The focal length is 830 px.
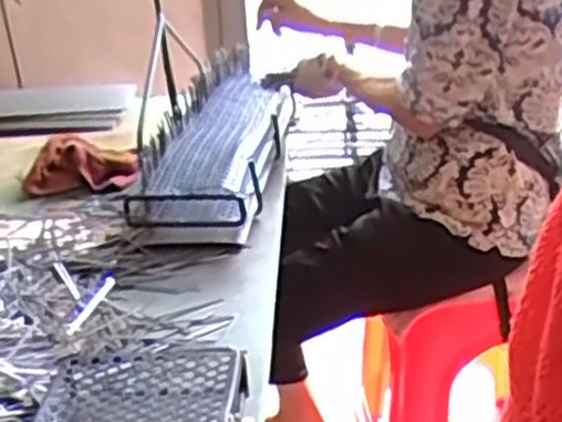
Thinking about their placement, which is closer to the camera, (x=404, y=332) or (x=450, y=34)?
(x=450, y=34)

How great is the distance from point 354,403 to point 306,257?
0.604 m

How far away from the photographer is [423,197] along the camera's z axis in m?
1.177

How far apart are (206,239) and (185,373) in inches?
17.03

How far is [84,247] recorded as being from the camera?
106.7 centimetres

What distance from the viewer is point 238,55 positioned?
162.2 cm

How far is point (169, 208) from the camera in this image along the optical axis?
1057mm

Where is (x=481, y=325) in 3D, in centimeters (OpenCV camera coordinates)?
(29.2, 16.6, 121.7)

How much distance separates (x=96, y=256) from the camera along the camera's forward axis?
1041 millimetres

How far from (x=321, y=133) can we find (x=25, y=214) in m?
1.736

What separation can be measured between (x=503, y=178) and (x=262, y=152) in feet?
1.155

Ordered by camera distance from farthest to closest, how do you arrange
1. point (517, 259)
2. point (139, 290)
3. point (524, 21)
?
point (517, 259) → point (524, 21) → point (139, 290)

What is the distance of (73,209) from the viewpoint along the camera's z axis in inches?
47.76

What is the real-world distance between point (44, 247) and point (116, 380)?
484 millimetres

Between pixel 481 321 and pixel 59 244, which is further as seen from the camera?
pixel 481 321

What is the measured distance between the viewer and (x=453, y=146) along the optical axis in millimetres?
1147

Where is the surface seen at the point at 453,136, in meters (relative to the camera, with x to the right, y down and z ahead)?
(0.235, -0.101, 1.147)

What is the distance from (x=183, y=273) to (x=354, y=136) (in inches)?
75.37

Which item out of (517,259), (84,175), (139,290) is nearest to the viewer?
(139,290)

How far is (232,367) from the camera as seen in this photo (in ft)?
2.106

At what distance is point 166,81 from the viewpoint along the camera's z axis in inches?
53.74

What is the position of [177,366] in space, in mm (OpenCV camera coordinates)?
(-82, 123, 659)

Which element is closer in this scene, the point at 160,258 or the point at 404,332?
the point at 160,258
